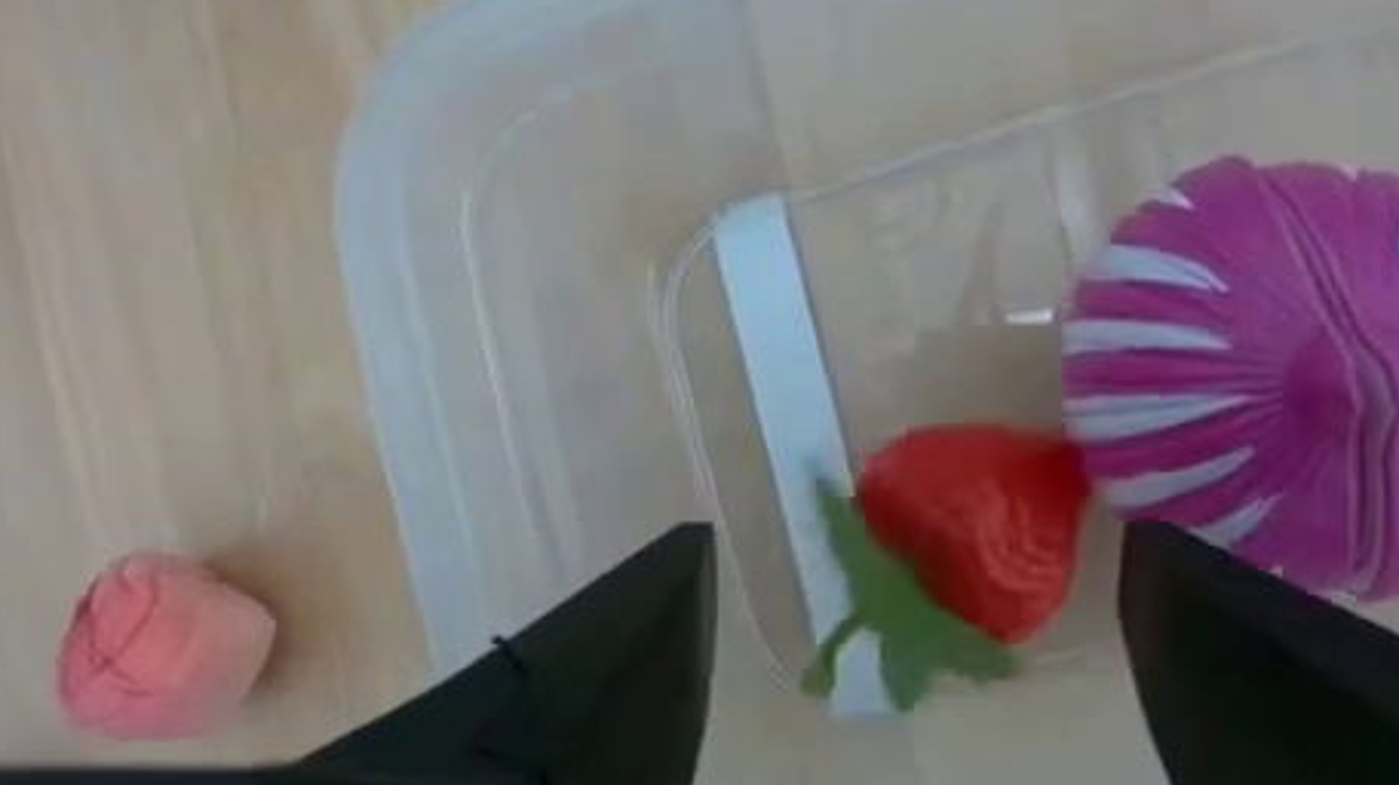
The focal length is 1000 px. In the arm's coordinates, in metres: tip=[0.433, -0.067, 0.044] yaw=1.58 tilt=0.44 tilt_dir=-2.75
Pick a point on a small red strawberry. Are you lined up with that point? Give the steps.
Small red strawberry: at (967, 525)
Spot straight below the gripper: (926, 541)
Gap right in the picture ≈ 0.005 m
Gap up in the picture ≈ 0.002 m
Picture right, in the arm's axes = (cos(yaw), sin(yaw)) = (cos(1.58), sin(1.58)) = (-0.009, 1.000)
Picture up, in the arm's axes = (-sin(yaw), cos(yaw)) = (-1.000, -0.009)
Move = gap right · picture right + gap up · picture up = 0.005 · (-0.009, 1.000) + 0.002 · (-1.000, -0.009) = (-0.002, 0.005) m
Target = tip + move = (0.433, -0.067) + (-0.002, 0.005) = (0.431, -0.062) m
Distance to move = √((-0.002)² + 0.005²) = 0.005 m
Lined up (within 0.02 m)? 0.005 < 0.02, so yes
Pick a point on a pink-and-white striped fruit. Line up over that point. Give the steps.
Pink-and-white striped fruit: at (1323, 372)
Spot straight below the gripper: (926, 541)
Gap right in the picture ≈ 0.044 m
Gap up in the picture ≈ 0.021 m
Picture right, in the arm's axes = (cos(yaw), sin(yaw)) = (cos(1.58), sin(1.58)) = (-0.009, 1.000)
Picture up, in the arm's axes = (-sin(yaw), cos(yaw)) = (-1.000, -0.009)
Move = gap right · picture right + gap up · picture up = 0.044 · (-0.009, 1.000) + 0.021 · (-1.000, -0.009) = (-0.021, 0.044) m
Target = tip + move = (0.433, -0.067) + (-0.021, 0.044) = (0.412, -0.023) m
Distance to move = √((-0.021)² + 0.044²) = 0.049 m
Lined up before moving (within 0.02 m)? 0.049 ≥ 0.02, so no
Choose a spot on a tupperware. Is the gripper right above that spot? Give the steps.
Tupperware: at (495, 295)
Spot straight below the gripper: (926, 541)
Gap right in the picture ≈ -0.075 m
Gap up in the picture ≈ 0.037 m
Picture right, in the arm's axes = (cos(yaw), sin(yaw)) = (cos(1.58), sin(1.58)) = (-0.009, 1.000)
Picture up, in the arm's axes = (-sin(yaw), cos(yaw)) = (-1.000, -0.009)
Move = gap right · picture right + gap up · picture up = -0.075 · (-0.009, 1.000) + 0.037 · (-1.000, -0.009) = (-0.036, -0.075) m
Target = tip + move = (0.433, -0.067) + (-0.036, -0.075) = (0.397, -0.142) m
Distance to move = √((-0.036)² + (-0.075)²) = 0.083 m
Lined up (within 0.02 m)? 0.083 ≥ 0.02, so no
